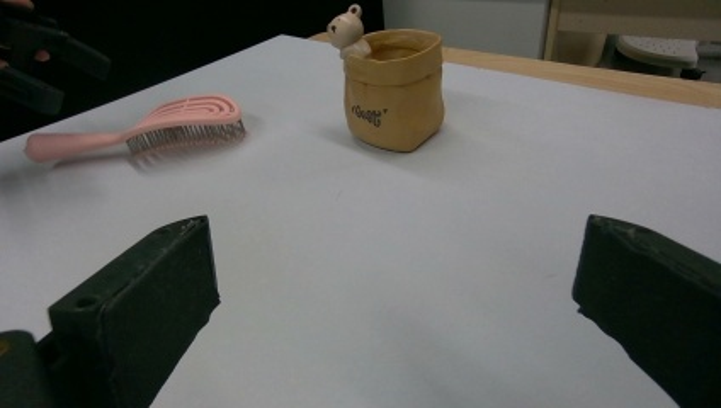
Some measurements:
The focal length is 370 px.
the brush z distance from camera:
35.8cm
the pouch real width:
7.7cm
sensor-to-pouch distance:
27.0cm
